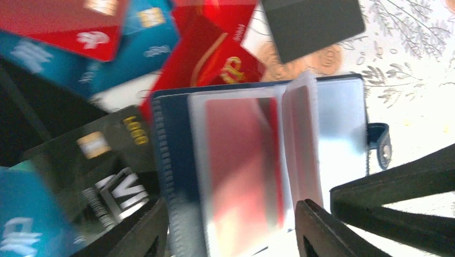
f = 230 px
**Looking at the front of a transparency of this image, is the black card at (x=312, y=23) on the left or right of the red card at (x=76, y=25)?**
right

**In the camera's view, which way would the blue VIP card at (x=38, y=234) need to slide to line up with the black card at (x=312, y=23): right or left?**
right

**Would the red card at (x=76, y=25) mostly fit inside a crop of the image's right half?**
no

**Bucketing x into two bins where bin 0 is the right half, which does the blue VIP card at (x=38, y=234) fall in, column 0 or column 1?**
column 1

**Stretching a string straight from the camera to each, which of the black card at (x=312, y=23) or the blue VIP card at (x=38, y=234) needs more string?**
the black card

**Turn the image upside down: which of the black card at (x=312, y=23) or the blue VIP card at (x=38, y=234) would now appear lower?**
the black card

